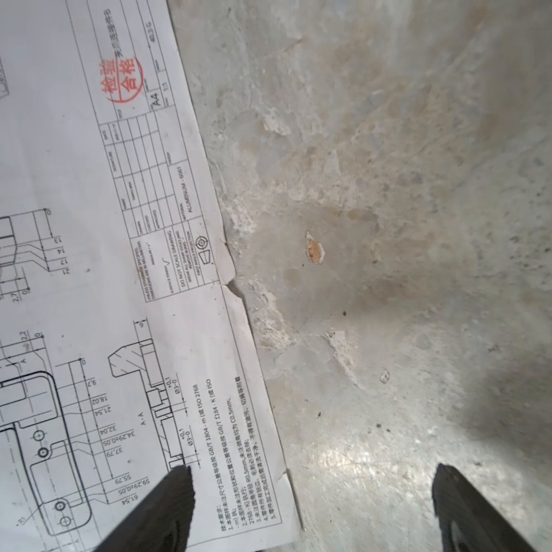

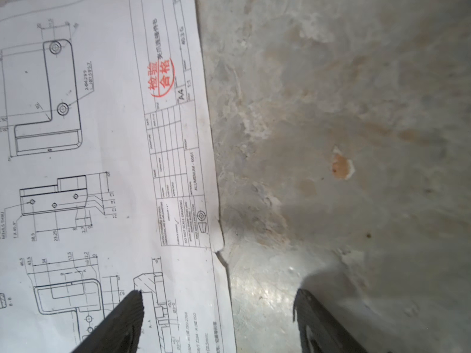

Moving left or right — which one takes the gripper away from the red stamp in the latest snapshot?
right
